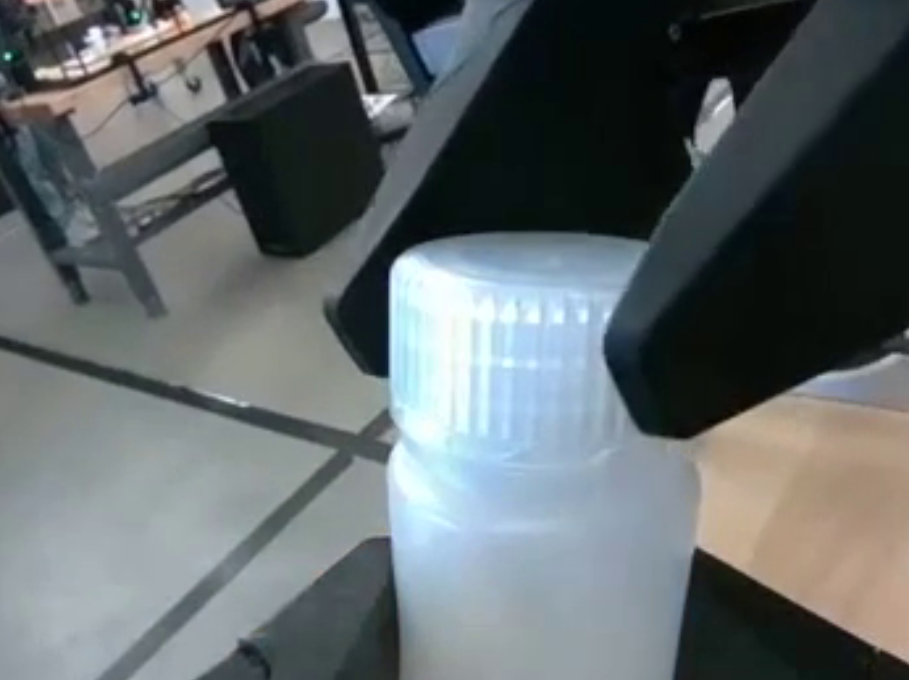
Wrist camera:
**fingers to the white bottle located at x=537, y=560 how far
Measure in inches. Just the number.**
1.1

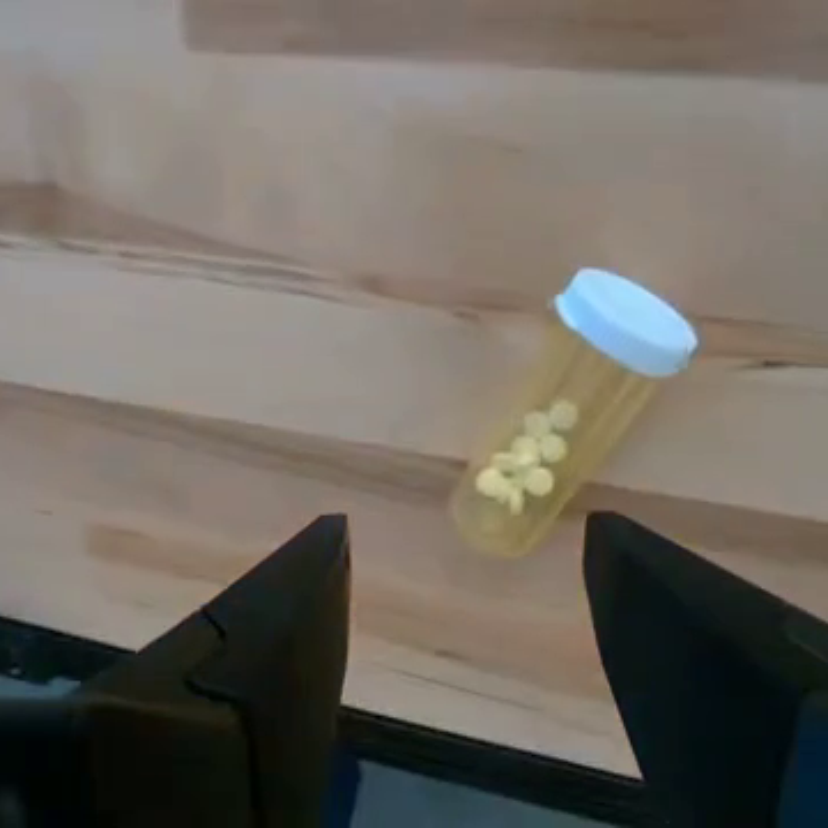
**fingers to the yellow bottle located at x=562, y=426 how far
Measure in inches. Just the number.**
2.7

